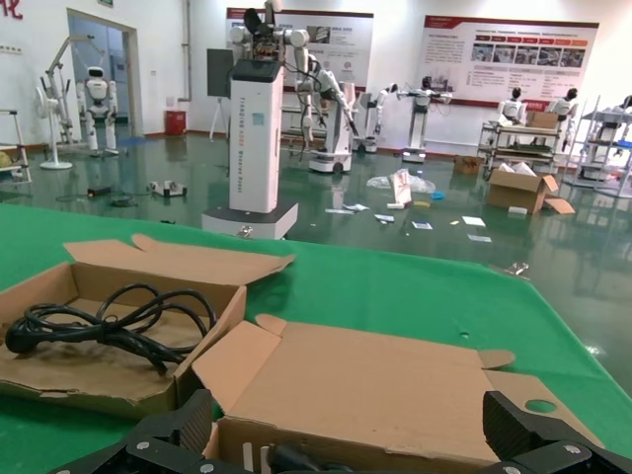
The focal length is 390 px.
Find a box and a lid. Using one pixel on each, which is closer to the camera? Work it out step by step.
Box: pixel (119, 382), depth ≈ 38.2 cm
Lid: pixel (185, 262), depth ≈ 60.4 cm
Compare the depths: 38.2 < 60.4
Closer: box
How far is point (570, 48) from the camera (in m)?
5.877
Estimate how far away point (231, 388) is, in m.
0.322
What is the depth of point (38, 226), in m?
0.769
